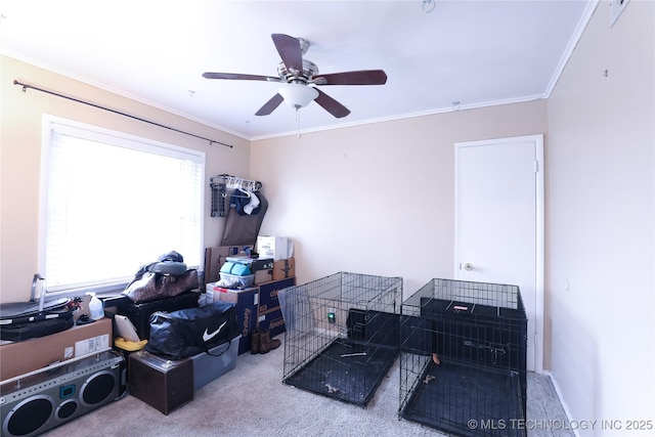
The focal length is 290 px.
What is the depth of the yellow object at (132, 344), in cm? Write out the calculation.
Edge pixels: (114, 343), (145, 346)
True size ≈ 26.3 cm
Size in pixels = √((145 - 114)² + (346 - 343)²) = 31 px
Distance = focal length × true size / size in pixels = 290 × 26.3 / 31 = 246.0 cm
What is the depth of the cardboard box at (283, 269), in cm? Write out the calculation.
Edge pixels: (272, 269), (295, 269)
True size ≈ 28.7 cm
Size in pixels = 295 - 272 = 23 px
Distance = focal length × true size / size in pixels = 290 × 28.7 / 23 = 361.9 cm
